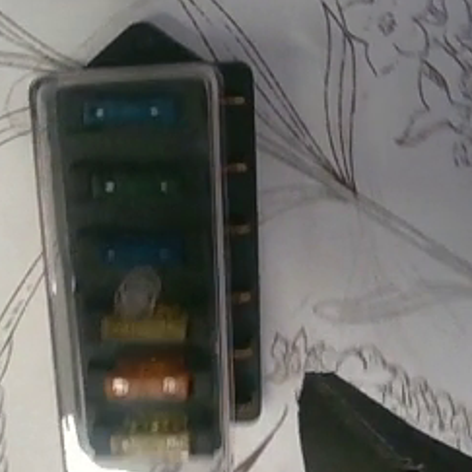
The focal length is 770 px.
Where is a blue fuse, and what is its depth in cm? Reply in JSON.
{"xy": [103, 111], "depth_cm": 15.8}
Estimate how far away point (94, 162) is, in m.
0.161
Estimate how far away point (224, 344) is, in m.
0.179
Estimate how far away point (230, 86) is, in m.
0.180
